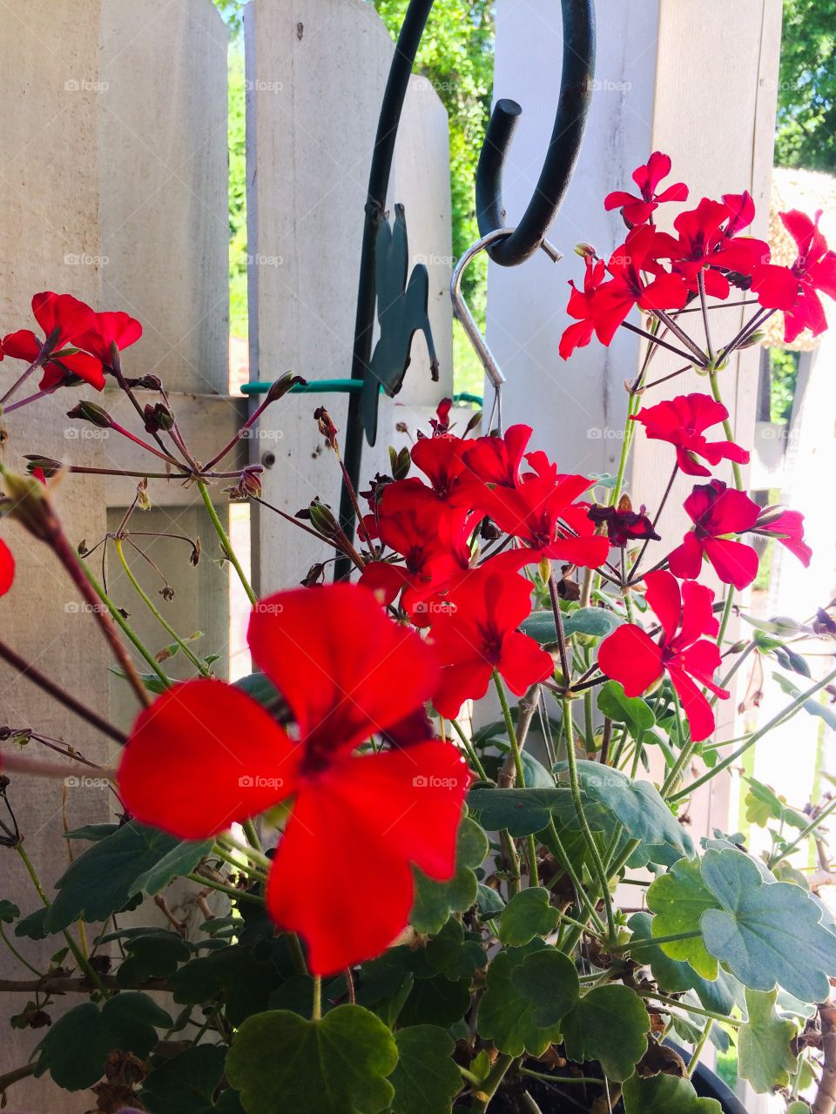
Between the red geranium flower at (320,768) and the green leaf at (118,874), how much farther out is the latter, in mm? 122 mm.
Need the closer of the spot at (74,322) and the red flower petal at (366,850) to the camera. The red flower petal at (366,850).
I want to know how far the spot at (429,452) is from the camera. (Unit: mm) 258 mm.
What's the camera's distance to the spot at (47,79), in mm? 367 mm.
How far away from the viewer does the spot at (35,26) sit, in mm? 362 mm.
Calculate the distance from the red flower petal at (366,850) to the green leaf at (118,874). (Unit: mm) 148 mm.
